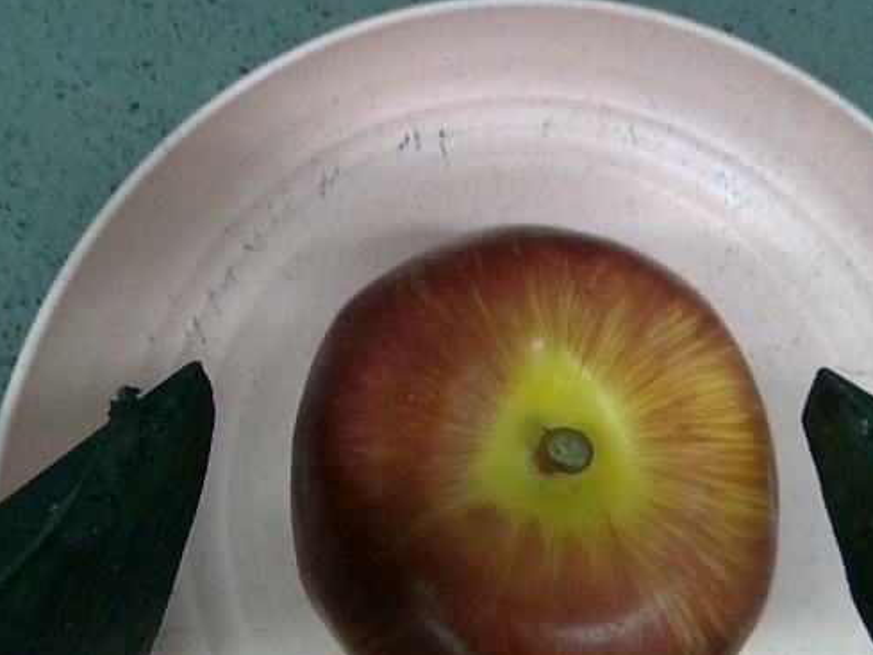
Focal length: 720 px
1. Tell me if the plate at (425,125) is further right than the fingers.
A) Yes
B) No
B
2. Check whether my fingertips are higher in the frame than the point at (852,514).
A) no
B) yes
B
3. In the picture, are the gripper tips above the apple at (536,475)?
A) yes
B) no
A
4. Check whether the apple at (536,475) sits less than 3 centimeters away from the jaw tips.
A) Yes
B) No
A
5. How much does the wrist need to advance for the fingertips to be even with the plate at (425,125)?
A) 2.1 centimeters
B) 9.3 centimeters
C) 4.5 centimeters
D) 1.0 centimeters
B
